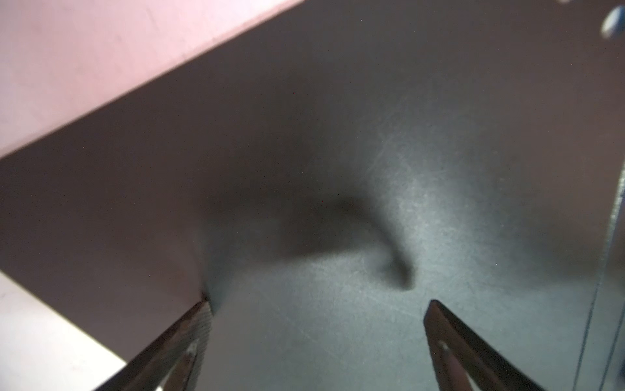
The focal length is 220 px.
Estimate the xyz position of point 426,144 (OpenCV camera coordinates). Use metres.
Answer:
(0.041, -0.016, 0.079)

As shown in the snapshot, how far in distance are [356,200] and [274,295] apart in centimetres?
5.6

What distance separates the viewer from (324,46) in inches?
2.52

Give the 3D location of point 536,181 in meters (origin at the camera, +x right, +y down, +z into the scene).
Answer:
(0.091, -0.004, 0.089)

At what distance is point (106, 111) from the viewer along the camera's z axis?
65 millimetres

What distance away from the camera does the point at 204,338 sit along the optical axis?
91 mm

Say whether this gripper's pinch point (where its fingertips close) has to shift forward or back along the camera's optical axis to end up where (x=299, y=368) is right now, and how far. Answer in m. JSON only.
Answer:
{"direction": "forward", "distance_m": 0.028}

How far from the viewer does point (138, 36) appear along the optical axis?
0.192ft

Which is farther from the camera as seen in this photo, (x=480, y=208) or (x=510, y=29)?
(x=480, y=208)

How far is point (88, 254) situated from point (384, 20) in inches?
5.01

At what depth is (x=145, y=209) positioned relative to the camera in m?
0.078

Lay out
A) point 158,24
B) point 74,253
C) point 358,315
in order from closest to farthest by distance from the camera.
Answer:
point 158,24 → point 74,253 → point 358,315

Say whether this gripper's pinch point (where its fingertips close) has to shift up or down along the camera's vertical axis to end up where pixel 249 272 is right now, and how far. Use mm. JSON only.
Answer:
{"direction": "up", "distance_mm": 19}

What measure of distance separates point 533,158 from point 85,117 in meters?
0.155

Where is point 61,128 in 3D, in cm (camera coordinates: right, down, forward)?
(-7.5, -1.8, 6.5)

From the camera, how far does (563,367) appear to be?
15.0cm

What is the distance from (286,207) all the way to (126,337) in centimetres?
9.7

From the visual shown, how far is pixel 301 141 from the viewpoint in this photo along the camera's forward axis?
0.242 ft

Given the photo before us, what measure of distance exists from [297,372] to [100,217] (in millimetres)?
119

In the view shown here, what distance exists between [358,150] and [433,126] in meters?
0.027

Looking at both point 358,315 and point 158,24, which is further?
point 358,315

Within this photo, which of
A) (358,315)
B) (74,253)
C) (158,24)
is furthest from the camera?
(358,315)

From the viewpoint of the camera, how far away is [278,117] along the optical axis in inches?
2.76

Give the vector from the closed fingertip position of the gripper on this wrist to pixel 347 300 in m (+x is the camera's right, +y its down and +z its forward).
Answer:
(0.017, -0.002, 0.011)

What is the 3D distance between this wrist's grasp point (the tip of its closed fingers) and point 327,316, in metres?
0.018

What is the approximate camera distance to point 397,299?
108mm

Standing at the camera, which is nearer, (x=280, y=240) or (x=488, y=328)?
(x=280, y=240)
